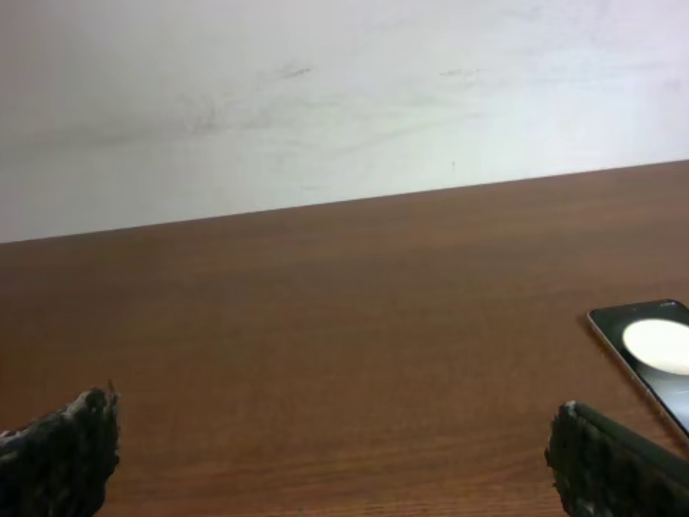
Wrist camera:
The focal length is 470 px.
Check whether the spot at pixel (6, 414) lies at a greater depth than the pale wall at (313, 86).
(A) Yes (B) No
Answer: (B) No
I'm wondering how far the spot at pixel (289, 323) is from the pale wall at (313, 86).
(A) 64.3 centimeters (B) 30.2 centimeters
Answer: (B) 30.2 centimeters
The spot at pixel (43, 434) to the spot at pixel (6, 414), how far?
(A) 36.9 centimeters (B) 22.8 centimeters
Answer: (A) 36.9 centimeters
i need the depth for the spot at pixel (681, 496)
(A) 6.4 centimeters (B) 10.1 centimeters
Answer: (A) 6.4 centimeters
What distance separates the spot at pixel (43, 434) from the camera?
(A) 2.1 centimeters (B) 7.4 centimeters (C) 4.0 centimeters (D) 13.7 centimeters
Answer: (B) 7.4 centimeters
The spot at pixel (676, 369) is how far from the camera?
(A) 18.7 centimeters (B) 31.0 centimeters
Answer: (B) 31.0 centimeters
